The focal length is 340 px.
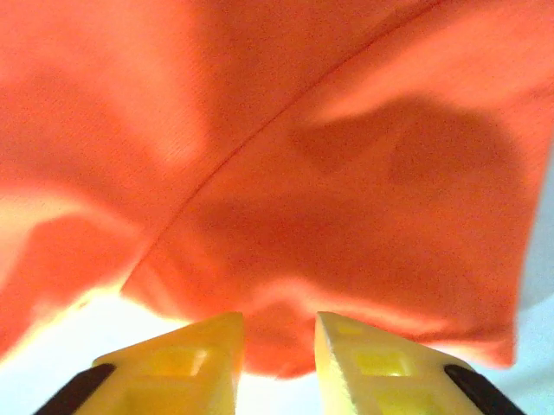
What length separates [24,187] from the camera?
0.126 meters

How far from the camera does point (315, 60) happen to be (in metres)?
0.092

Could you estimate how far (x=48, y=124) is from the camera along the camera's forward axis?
4.42 inches

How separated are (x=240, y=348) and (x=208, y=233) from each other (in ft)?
0.146

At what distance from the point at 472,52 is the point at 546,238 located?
0.218 ft

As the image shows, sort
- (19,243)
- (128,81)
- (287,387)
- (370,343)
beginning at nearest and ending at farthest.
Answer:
(370,343) < (128,81) < (19,243) < (287,387)

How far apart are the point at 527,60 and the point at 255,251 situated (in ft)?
0.312

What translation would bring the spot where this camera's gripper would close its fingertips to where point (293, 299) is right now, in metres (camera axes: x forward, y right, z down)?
(0.029, 0.005, 0.000)

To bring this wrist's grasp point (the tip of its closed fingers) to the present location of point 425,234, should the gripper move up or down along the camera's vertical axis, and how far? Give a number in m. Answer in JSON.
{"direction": "up", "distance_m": 0.025}

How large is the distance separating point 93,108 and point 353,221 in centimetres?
9.2

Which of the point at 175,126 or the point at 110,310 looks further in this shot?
the point at 110,310

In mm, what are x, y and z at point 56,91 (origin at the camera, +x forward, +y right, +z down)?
(106, -69, -37)

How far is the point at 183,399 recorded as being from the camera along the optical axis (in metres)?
0.056

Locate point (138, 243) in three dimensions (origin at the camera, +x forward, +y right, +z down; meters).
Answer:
(0.127, -0.051, 0.013)

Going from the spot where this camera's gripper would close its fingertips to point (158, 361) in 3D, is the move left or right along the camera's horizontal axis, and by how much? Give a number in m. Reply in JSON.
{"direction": "left", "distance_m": 0.026}

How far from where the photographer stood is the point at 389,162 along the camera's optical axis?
0.103 m

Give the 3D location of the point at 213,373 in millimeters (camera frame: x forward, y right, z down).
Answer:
(62, -11, 30)

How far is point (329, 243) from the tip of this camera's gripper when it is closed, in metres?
0.035

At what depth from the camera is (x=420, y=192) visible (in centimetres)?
10.6

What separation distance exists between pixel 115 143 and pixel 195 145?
2.8cm

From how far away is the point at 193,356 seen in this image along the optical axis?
7.1cm

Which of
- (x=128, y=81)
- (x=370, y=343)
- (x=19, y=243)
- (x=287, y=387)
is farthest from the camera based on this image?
(x=287, y=387)

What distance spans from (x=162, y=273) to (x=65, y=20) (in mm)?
85

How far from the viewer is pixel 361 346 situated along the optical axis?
72 millimetres

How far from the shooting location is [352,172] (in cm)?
10.6

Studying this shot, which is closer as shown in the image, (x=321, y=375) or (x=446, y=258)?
(x=321, y=375)

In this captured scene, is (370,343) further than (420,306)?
No
